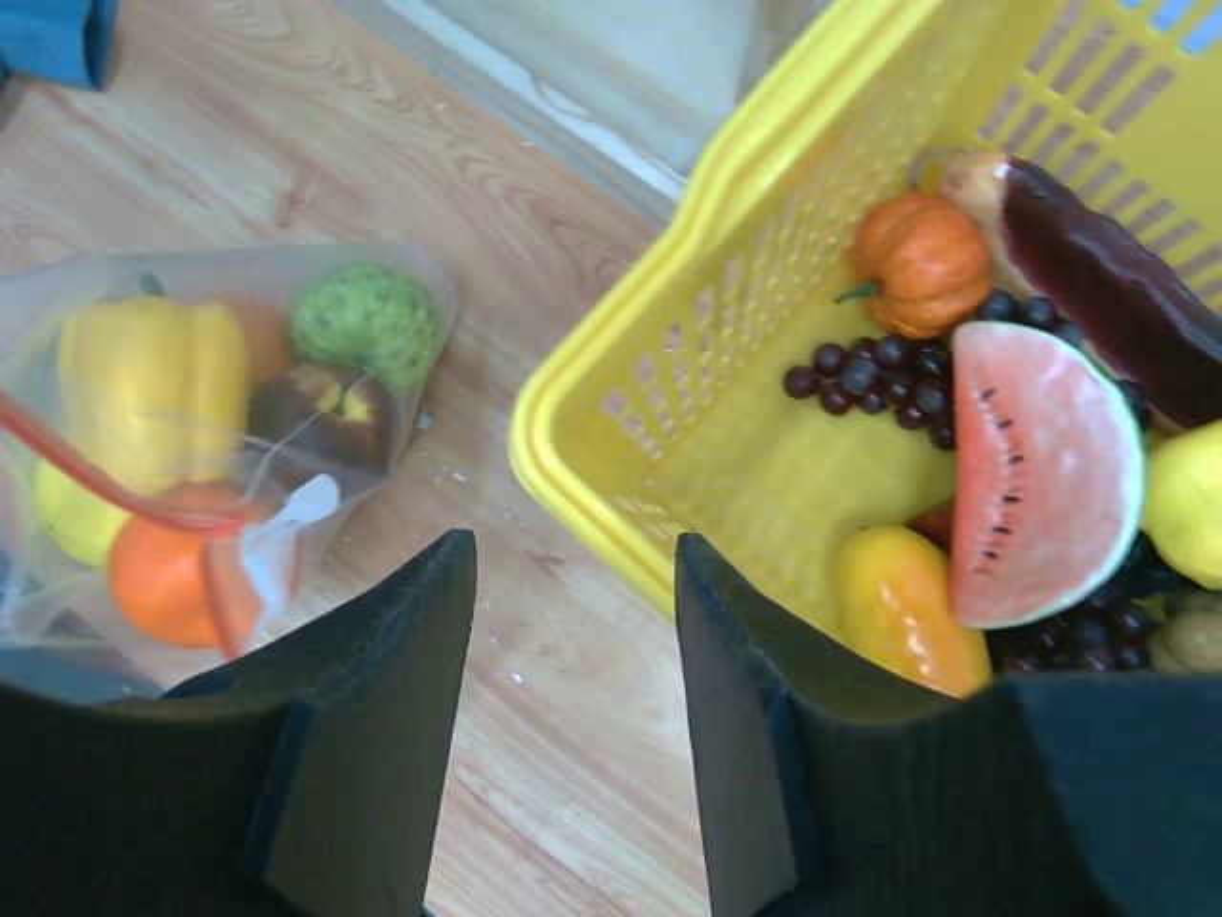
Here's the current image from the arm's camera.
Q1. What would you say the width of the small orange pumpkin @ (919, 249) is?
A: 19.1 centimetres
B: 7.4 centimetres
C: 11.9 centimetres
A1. B

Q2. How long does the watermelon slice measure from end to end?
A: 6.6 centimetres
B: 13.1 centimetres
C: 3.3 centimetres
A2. B

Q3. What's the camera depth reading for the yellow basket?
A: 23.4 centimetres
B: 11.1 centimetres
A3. A

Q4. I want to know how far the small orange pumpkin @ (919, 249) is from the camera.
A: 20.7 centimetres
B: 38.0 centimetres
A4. B

